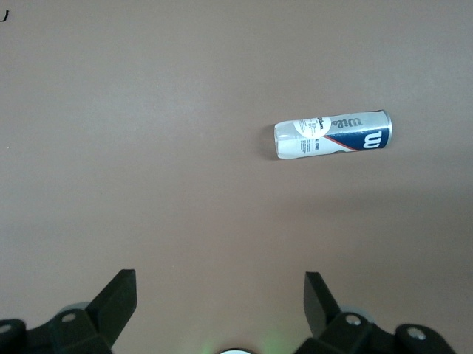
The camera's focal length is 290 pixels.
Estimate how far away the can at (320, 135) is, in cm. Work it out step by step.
Real size ≈ 21.6 cm
Opposite edges: (275, 141), (391, 128)
Size in pixels = sqrt((391 - 275)^2 + (141 - 128)^2) = 117 px
Depth = focal length * real size / size in pixels = 290 * 21.6 / 117 = 53.5 cm
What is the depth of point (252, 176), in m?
0.627
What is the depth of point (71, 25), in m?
0.587
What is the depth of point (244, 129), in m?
0.610
